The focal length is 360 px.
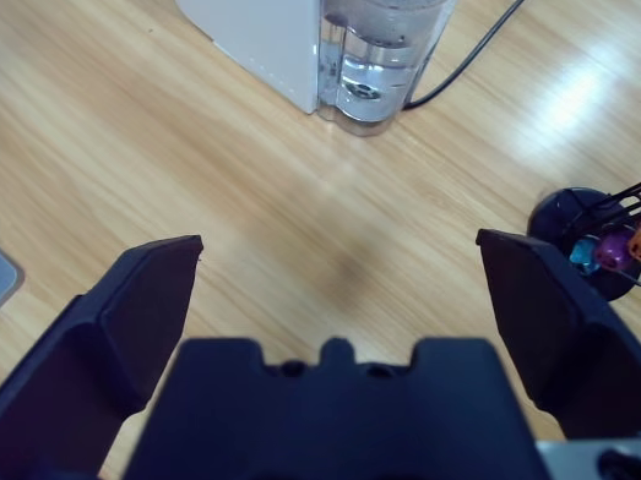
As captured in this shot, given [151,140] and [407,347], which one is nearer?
[407,347]

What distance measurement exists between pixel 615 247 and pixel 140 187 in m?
0.392

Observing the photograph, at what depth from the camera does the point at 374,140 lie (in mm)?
357

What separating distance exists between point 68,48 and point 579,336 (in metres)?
0.473

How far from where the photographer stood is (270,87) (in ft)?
1.206

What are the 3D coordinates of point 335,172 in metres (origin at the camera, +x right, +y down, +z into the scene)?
(0.014, -0.064, 0.346)

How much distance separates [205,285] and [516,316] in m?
0.266

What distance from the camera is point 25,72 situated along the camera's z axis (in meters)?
0.363

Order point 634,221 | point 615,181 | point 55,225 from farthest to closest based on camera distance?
point 615,181
point 55,225
point 634,221

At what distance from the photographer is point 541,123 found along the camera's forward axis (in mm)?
368

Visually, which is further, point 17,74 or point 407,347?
point 17,74

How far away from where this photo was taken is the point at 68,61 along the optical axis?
0.367 meters

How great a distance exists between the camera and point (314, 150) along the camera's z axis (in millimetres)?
351

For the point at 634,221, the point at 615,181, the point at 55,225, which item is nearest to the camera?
the point at 634,221

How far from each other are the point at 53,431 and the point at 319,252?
0.264 meters

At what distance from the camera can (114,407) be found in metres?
0.084

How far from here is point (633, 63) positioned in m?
0.393

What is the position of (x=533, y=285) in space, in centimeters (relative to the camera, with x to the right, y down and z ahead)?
(5.3, 1.1, 8.7)

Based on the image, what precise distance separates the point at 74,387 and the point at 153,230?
27.4 centimetres

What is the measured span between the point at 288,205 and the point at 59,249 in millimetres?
197

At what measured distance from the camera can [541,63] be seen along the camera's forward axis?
15.25 inches

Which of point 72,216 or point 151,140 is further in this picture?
point 151,140

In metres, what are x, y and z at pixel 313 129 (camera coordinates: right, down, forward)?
(-0.007, -0.107, 0.357)
